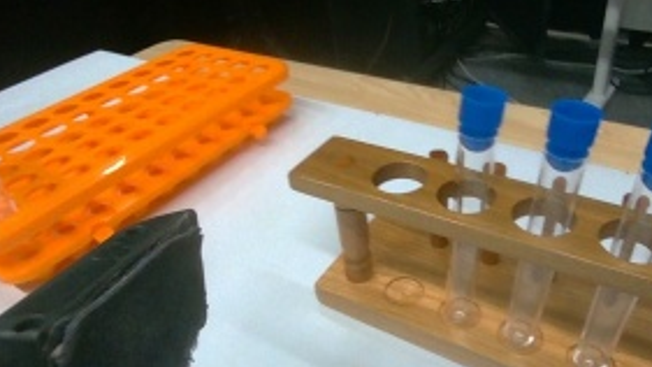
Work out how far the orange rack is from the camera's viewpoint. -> Approx. 31.7 centimeters.
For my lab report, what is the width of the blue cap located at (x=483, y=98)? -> Approx. 1.4 centimeters.
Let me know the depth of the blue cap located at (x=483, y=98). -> Approx. 17.1 centimeters.
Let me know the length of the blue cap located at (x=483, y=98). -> Approx. 2.2 centimeters.
